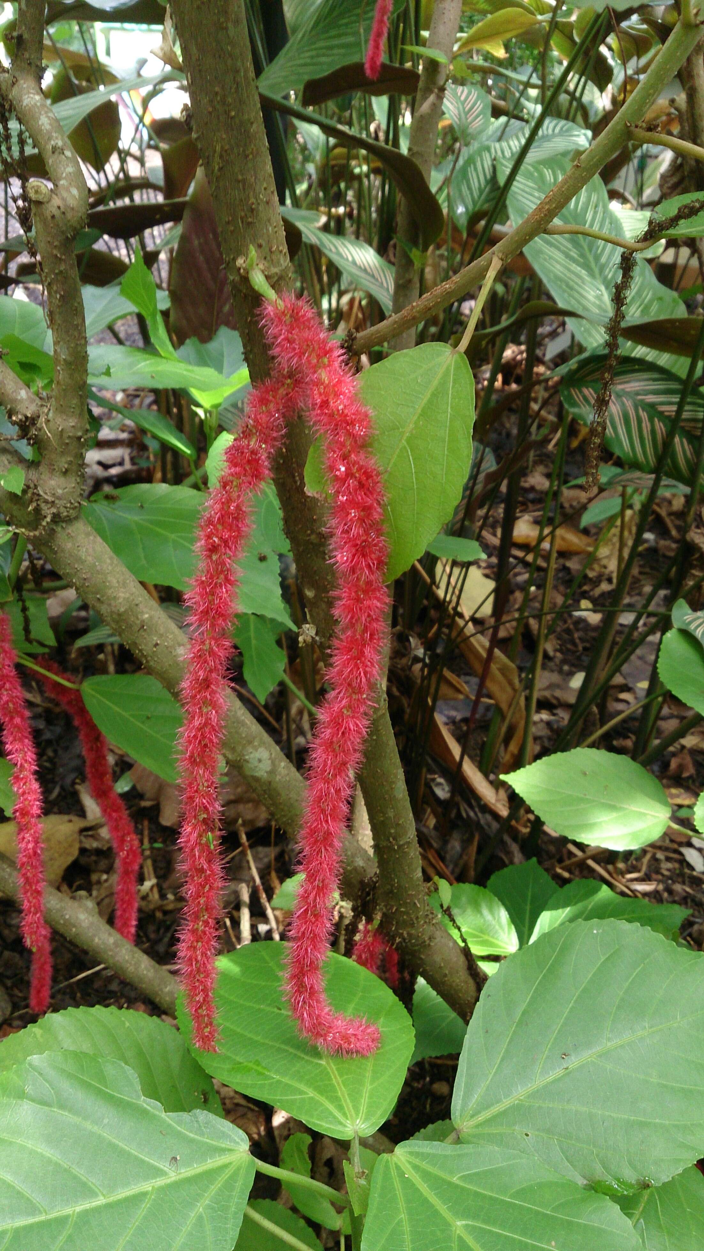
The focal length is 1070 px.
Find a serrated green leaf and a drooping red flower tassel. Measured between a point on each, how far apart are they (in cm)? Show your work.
Serrated green leaf: pixel (420, 443), depth ≈ 50.6 cm
Drooping red flower tassel: pixel (348, 666), depth ≈ 53.4 cm
Gap in the image plane ≈ 11.1 cm
Depth gap = 53.4 − 50.6 = 2.8 cm
Straight-line distance = √(gap in the image plane² + depth gap²) = √(11.1² + 2.8²) = 11.4 cm
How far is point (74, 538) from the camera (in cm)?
70.6
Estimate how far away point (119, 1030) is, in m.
0.708
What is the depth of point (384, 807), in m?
0.741
